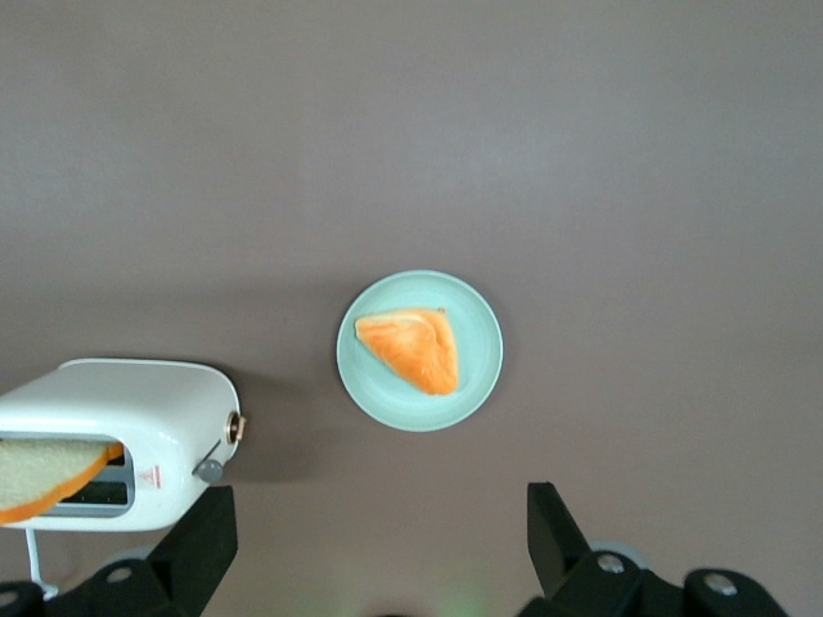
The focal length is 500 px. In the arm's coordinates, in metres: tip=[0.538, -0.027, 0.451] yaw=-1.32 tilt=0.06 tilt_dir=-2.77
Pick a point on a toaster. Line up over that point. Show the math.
Toaster: pixel (172, 411)
Spot straight below the gripper: (407, 282)
Error right in the image ≈ -0.235 m
Error up in the image ≈ -0.108 m
Image right, in the arm's axes = (cos(yaw), sin(yaw)) = (cos(-1.32), sin(-1.32)) = (0.248, -0.969)
Image up, in the arm's axes = (-sin(yaw), cos(yaw)) = (0.969, 0.248)
Move = error right × image right + error up × image up = -0.235 × (0.248, -0.969) + (-0.108) × (0.969, 0.248) = (-0.163, 0.201) m
Target = tip + move = (0.538, -0.027) + (-0.163, 0.201) = (0.375, 0.174) m
Distance to move = √((-0.163)² + 0.201²) = 0.259 m
Lined up before the move (within 0.02 m)? 0.259 ≥ 0.02, so no
